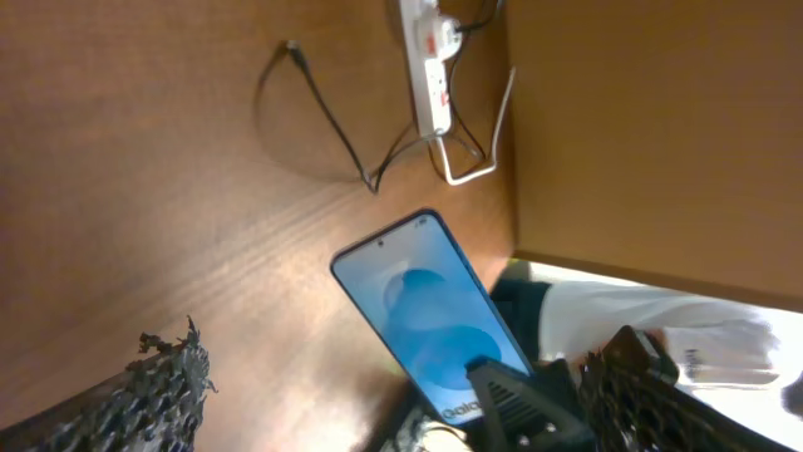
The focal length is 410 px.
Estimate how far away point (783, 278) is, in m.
0.733
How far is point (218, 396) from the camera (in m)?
0.338
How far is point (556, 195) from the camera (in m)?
0.918
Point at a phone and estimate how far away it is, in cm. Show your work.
Pixel: (408, 280)
Endpoints: (388, 347), (483, 289)
Apparent size = √((483 - 388)² + (347 - 289)²) = 111 px
Physical size ≈ 7.4 cm
Depth = focal length × physical size / apparent size = 410 × 7.4 / 111 = 27.3 cm
